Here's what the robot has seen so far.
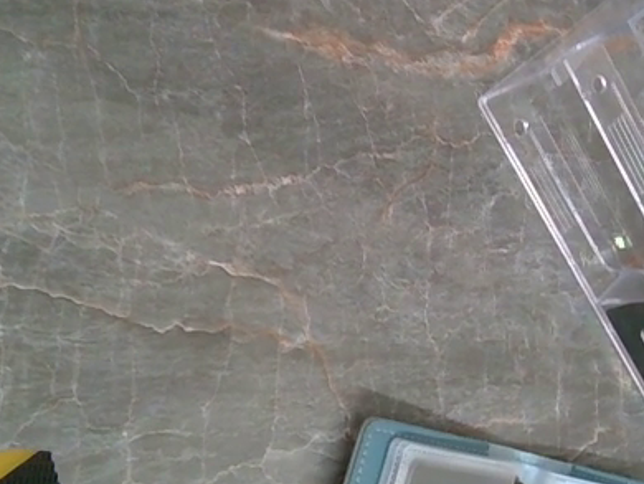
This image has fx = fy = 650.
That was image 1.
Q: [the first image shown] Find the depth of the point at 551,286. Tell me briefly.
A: Roughly 0.259 meters.
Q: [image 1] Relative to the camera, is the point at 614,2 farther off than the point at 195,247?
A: Yes.
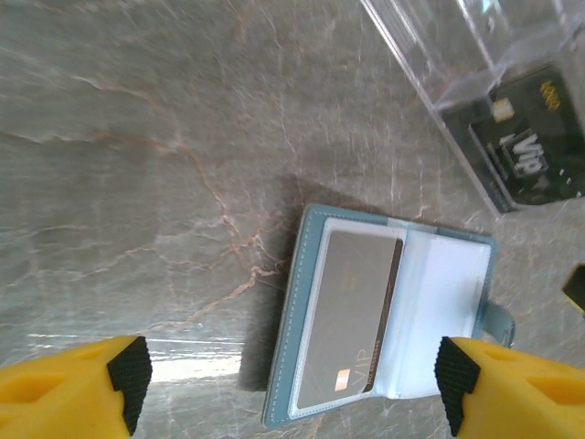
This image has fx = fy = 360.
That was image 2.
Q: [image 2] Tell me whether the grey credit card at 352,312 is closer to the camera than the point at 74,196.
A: No.
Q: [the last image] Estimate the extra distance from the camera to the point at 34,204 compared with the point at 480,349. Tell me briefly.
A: By about 0.045 meters.
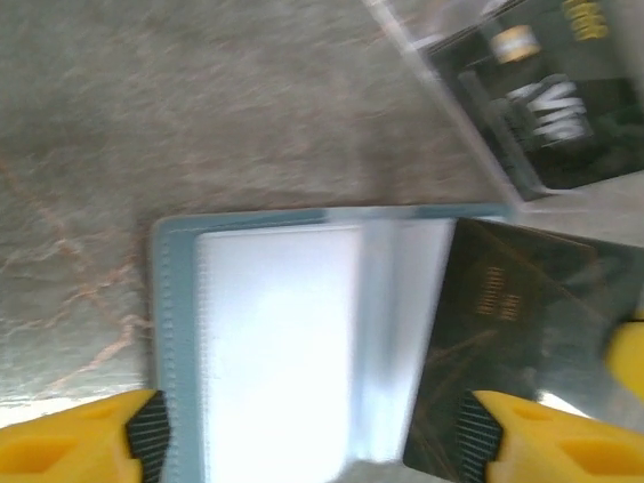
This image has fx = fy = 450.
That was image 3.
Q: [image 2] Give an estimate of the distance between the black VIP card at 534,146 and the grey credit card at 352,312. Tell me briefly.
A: About 0.131 meters, straight-line.
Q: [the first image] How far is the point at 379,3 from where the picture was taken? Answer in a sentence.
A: I'd say 0.232 meters.
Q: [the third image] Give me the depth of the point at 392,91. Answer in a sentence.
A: It's roughly 0.162 meters from the lens.
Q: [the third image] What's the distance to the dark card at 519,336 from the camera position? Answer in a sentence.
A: The depth is 0.133 meters.
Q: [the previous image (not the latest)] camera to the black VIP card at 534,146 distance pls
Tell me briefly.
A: Somewhere near 0.190 meters.
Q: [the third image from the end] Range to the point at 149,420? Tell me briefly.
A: Maybe 0.200 meters.
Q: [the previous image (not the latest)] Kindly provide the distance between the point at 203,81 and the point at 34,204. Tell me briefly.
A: Just about 0.077 meters.
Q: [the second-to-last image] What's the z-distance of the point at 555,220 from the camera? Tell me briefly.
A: Around 0.272 meters.
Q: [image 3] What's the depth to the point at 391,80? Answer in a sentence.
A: It's about 0.161 meters away.
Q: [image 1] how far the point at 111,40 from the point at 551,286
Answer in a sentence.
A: The distance is about 0.185 meters.
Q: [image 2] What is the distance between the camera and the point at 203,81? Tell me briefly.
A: 0.144 meters, roughly.
